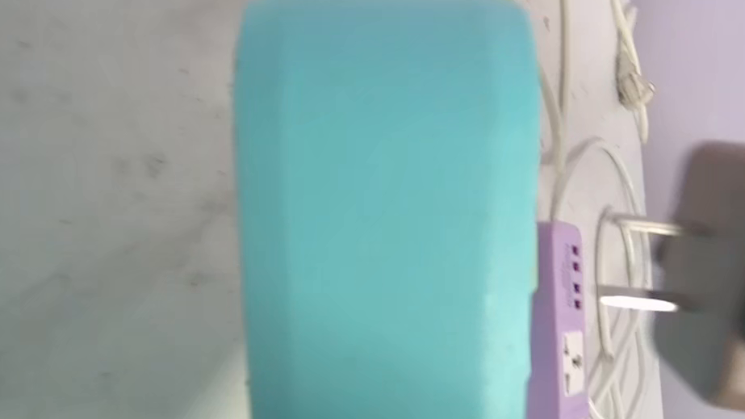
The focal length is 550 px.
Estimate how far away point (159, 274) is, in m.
0.154
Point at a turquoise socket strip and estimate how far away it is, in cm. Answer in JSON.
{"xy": [388, 98], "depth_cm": 5.3}
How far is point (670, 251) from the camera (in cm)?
11.2
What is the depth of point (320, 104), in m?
0.053
